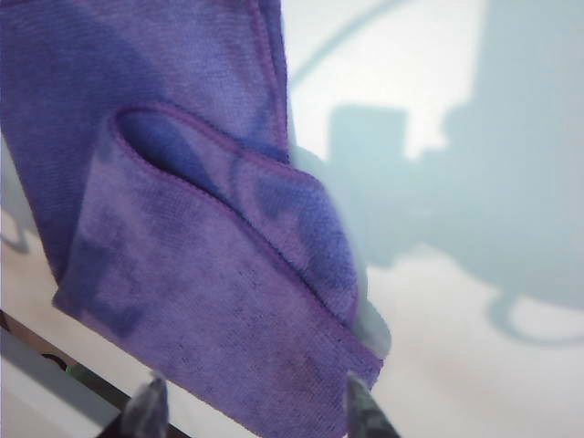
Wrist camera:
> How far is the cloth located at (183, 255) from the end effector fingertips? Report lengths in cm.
Close to 10.8 centimetres.
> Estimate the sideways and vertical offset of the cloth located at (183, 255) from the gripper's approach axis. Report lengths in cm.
You'd move 4.6 centimetres to the left and 3.4 centimetres down.
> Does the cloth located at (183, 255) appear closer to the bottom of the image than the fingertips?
No.
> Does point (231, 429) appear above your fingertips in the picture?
No.
